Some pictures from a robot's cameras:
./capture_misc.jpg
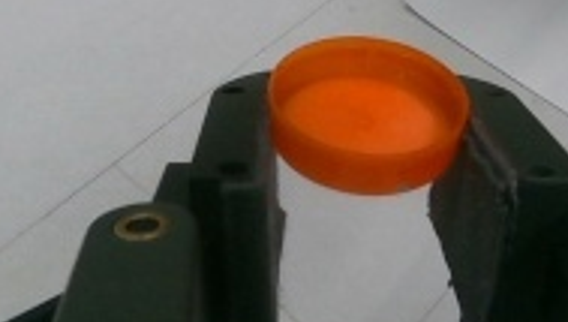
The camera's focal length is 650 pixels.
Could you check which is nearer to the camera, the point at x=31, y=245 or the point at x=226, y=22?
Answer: The point at x=31, y=245 is the nearer one.
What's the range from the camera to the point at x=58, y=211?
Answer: Looks like 17.6 centimeters.
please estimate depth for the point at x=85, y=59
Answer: I'd say 21.0 centimeters.
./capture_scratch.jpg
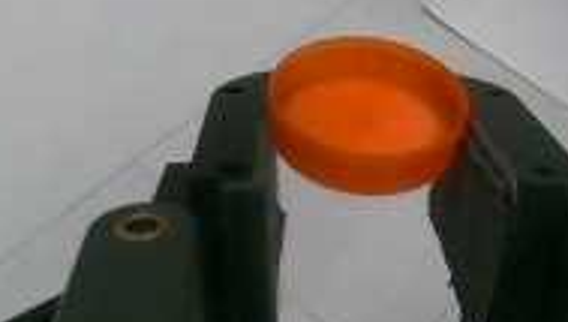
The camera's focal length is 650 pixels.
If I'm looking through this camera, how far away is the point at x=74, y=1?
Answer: I'd say 23.0 centimeters.
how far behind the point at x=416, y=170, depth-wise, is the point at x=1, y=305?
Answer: by 6.6 centimeters
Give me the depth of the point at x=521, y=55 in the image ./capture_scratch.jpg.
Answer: Close to 20.8 centimeters.
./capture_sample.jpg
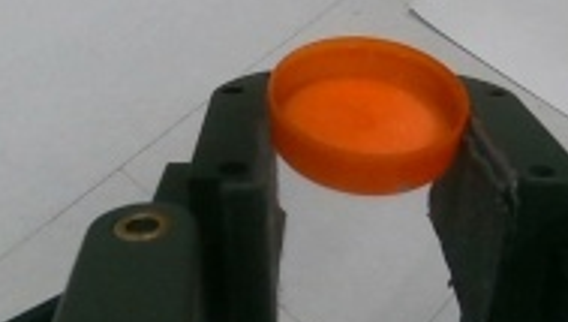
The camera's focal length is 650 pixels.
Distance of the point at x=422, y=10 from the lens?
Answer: Somewhere near 22.1 centimeters.
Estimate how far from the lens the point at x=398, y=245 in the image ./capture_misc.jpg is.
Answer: Looks like 16.7 centimeters.
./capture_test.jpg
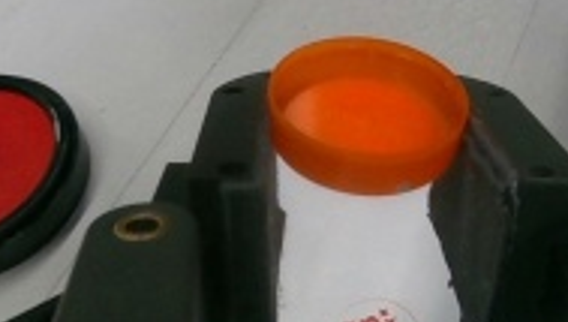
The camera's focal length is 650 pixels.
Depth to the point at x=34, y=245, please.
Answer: 18.7 centimeters.
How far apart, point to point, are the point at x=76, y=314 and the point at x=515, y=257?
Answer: About 4.6 centimeters, straight-line.
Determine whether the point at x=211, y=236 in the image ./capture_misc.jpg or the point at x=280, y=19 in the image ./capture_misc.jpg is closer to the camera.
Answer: It looks like the point at x=211, y=236 in the image ./capture_misc.jpg is nearer.
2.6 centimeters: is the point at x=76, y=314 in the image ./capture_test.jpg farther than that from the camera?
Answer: Yes
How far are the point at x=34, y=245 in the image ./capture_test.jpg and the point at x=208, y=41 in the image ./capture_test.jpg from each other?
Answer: Estimated: 9.3 centimeters.
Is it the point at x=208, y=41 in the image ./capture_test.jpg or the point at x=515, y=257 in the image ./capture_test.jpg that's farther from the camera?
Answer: the point at x=208, y=41 in the image ./capture_test.jpg
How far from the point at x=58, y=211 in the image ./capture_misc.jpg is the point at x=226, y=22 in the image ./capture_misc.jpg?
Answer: My estimate is 8.4 centimeters.
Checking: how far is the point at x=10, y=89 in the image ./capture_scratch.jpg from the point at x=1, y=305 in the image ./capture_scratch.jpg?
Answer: I'd say 7.4 centimeters.
